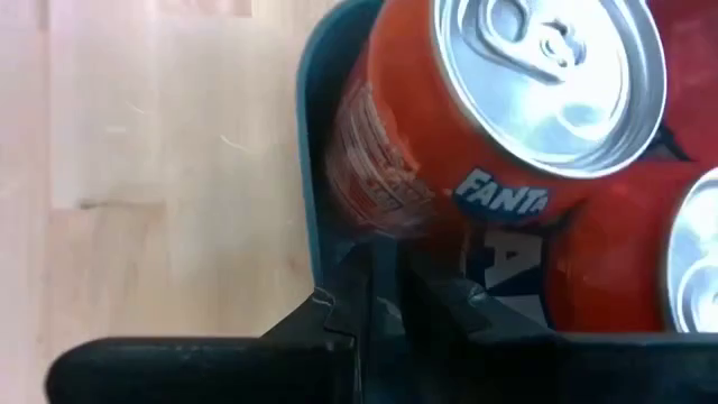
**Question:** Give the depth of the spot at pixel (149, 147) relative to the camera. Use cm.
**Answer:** 16

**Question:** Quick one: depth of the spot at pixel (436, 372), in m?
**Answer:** 0.07

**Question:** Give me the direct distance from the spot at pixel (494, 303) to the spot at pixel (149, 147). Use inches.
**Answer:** 6

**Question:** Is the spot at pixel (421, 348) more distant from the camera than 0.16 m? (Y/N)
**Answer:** N

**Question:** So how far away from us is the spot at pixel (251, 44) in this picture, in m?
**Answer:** 0.18

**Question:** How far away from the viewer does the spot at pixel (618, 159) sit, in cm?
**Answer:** 7

